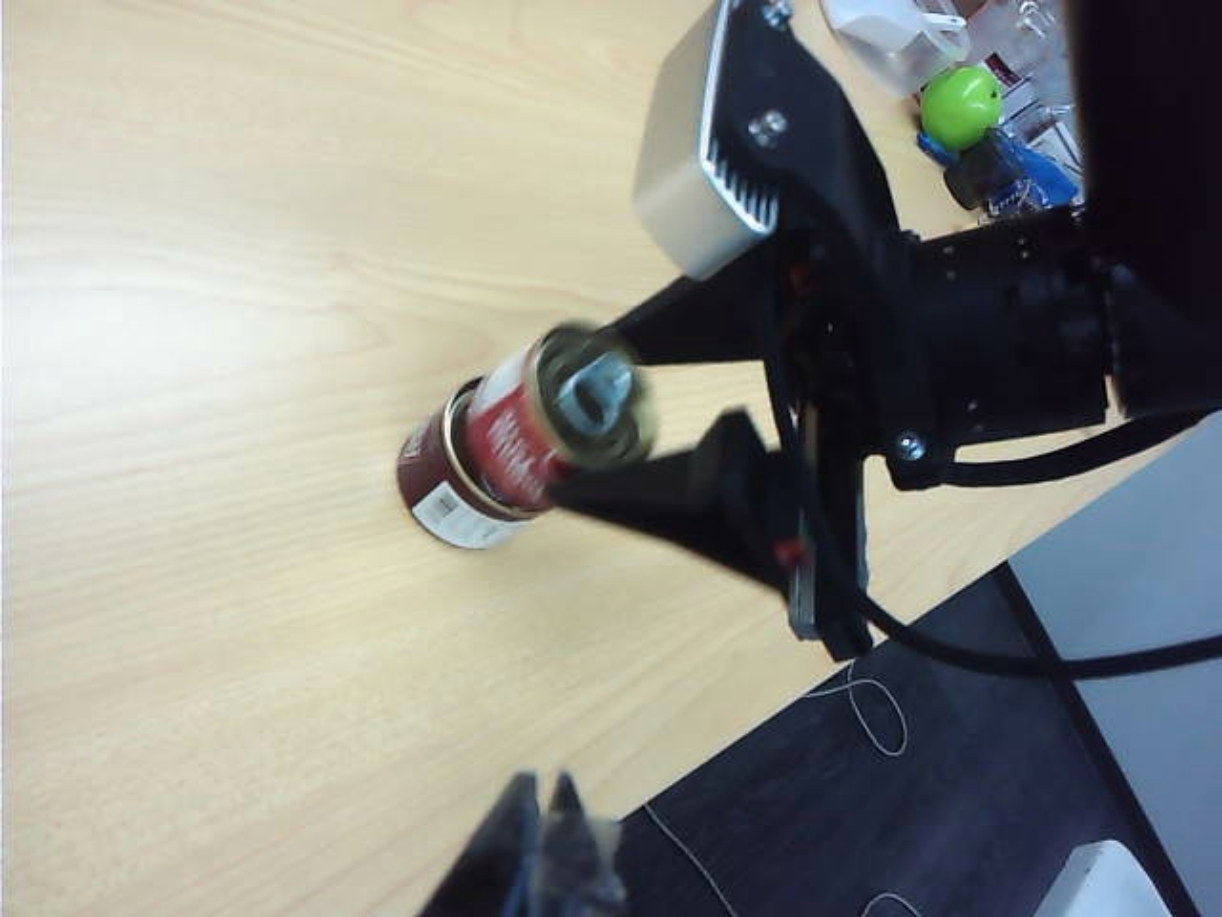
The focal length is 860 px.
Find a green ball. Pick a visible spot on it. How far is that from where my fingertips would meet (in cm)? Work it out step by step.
Where the fingertips would meet: pixel (542, 808), depth ≈ 9.5 cm
Green ball: pixel (959, 107), depth ≈ 91.5 cm
Forward = object depth - fingertip depth = 91.5 - 9.5 = 82.0 cm
Right of the fingertips ≈ 35.8 cm
Down from the fingertips ≈ -40.8 cm
Straight-line distance = √(forward² + right² + down²) = √(82.0² + 35.8² + (-40.8)²) = 98.3 cm
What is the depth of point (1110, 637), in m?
2.053
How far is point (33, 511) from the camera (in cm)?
23.4
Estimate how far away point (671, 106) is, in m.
0.199
